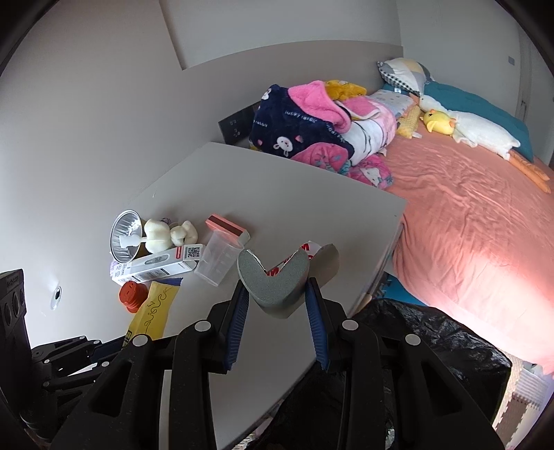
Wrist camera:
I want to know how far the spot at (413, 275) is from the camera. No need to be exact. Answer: Roughly 69 cm.
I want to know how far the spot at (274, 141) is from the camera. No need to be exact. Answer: Roughly 51 cm.
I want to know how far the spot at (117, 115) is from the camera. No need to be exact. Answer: Roughly 30 cm.
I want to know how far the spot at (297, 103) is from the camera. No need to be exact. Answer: Roughly 46 cm.
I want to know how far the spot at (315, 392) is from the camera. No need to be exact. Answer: Roughly 24 cm.
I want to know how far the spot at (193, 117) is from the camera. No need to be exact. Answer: Roughly 45 cm.
